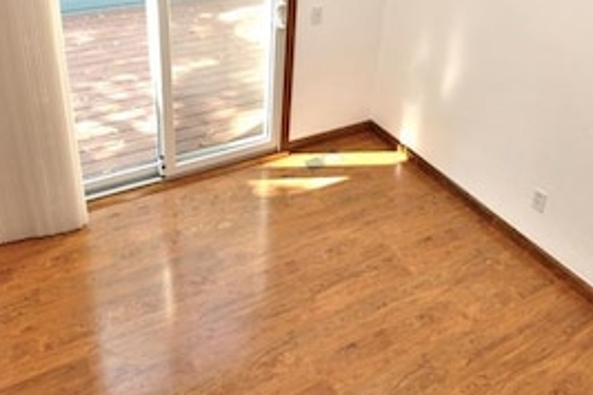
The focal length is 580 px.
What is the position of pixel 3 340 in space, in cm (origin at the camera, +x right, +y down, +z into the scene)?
(-123, 57, 268)

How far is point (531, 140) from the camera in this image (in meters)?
2.98

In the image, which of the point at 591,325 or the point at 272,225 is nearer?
the point at 591,325

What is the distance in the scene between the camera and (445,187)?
12.0 feet

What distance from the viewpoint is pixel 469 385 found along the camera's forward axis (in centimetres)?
256

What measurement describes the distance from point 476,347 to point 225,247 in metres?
1.33

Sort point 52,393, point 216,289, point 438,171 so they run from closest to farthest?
point 52,393, point 216,289, point 438,171

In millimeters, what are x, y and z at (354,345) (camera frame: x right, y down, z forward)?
(265, 624, 2710)

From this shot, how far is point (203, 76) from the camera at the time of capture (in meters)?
3.81

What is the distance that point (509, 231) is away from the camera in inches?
129

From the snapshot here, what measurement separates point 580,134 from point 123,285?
7.55ft

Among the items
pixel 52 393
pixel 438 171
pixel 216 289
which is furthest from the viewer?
pixel 438 171

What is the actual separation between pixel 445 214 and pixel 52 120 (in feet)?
7.24

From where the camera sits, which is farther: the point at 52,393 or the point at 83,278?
the point at 83,278

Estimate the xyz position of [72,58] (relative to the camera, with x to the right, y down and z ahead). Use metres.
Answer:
(-1.78, -1.14, 4.65)

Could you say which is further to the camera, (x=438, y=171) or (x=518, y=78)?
(x=438, y=171)

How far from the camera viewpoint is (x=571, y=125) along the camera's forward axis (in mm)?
2732

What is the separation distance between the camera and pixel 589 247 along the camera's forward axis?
2.87 metres

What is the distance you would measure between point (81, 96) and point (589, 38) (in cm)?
333

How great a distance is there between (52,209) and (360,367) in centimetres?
174

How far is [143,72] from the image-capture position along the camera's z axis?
4.50 metres

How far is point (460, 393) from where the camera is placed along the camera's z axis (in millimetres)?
2527

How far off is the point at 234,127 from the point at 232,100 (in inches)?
7.6
